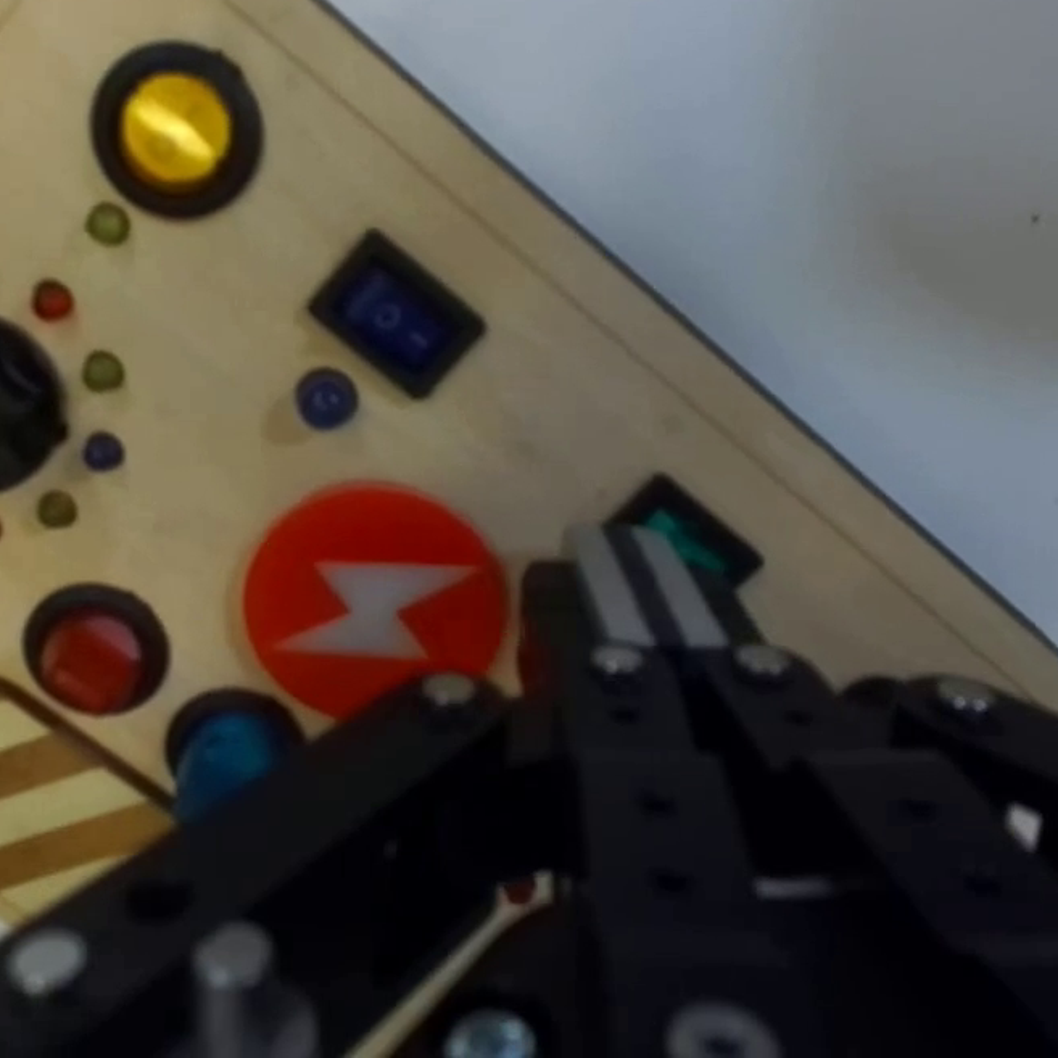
what depth is the yellow round button at
Give it in cm. Answer in JSON.
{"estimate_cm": 15.3}

How wide must the gripper open to fit around the yellow round button in cm? Answer in JSON.
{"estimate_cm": 1.4}

How distant is the yellow round button at <177, 118> from the red disc at <377, 601> in cm? Answer in JSON.
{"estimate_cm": 7.3}

what depth is the red disc at <377, 601> at
Give it in cm. Answer in JSON.
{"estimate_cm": 17.4}

please estimate depth for the board
Give it in cm. Answer in JSON.
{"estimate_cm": 16.3}

